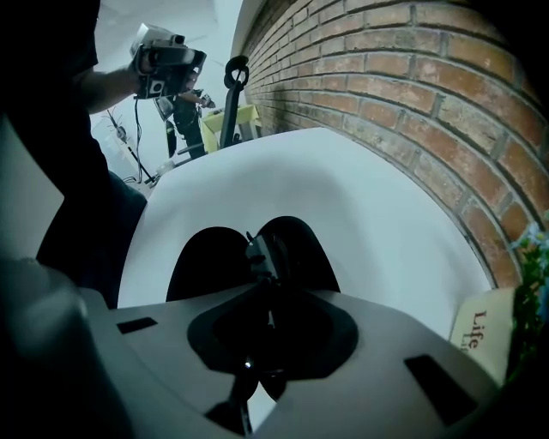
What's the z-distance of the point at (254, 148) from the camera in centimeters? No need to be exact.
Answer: The camera is 34 cm from the point at (254, 148).
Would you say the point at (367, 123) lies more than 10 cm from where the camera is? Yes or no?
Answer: yes
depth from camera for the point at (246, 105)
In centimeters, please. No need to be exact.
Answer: I'd say 122 cm.
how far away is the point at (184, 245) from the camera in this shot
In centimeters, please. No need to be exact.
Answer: The depth is 17 cm.
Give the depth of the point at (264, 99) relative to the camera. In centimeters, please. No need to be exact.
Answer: That's 88 cm.
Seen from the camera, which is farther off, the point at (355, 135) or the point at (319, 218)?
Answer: My answer is the point at (355, 135).
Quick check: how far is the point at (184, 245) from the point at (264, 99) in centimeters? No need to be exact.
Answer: I'd say 129 cm.
